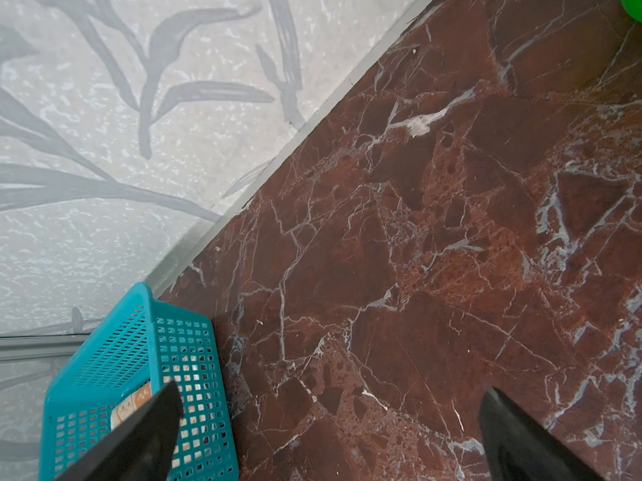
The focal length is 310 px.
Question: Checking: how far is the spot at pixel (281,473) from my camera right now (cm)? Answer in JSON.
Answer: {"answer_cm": 33.3}

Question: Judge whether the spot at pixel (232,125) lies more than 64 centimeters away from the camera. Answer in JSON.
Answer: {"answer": false}

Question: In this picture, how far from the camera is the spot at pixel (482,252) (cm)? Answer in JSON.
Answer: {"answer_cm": 24.5}

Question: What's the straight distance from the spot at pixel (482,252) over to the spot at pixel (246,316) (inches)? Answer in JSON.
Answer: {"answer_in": 11.5}

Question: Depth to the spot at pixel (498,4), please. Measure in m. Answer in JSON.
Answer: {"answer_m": 0.268}

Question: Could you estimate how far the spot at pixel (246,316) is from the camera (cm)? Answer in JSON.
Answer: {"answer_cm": 40.7}

